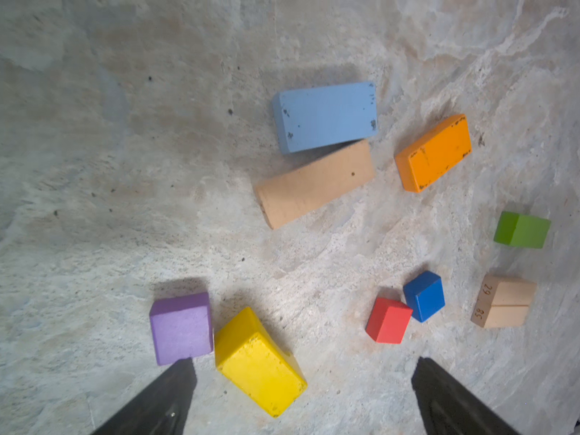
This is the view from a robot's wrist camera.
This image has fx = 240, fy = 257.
- If this photo were placed immediately to the left of another photo, would the blue cube seen at <424, 295> be closer to the join than to this photo's outer edge?
- Yes
- Cropping away the upper part of the picture bit by bit, which of the blue cube seen at <424, 295> or the yellow brick seen at <252, 363> is the last to remain?
- The yellow brick
- Suppose a depth-based mist overlay is applied to the picture. Which of the blue cube seen at <424, 295> or the light-blue brick seen at <327, 115> would be hidden more by the mist?
- The blue cube
- With y growing downward, would a filter keeping objects whose y is smaller than the y of the blue cube seen at <424, 295> keep the yellow brick seen at <252, 363>?
- No
- With depth measured from the camera, does `depth(the purple cube seen at <180, 316>) < depth(the red cube seen at <390, 314>)` hold?
- Yes
- If a gradient fades the image to black at its bottom edge, which of the light-blue brick seen at <327, 115> or the purple cube seen at <180, 316> would be dimmed more?
- The purple cube
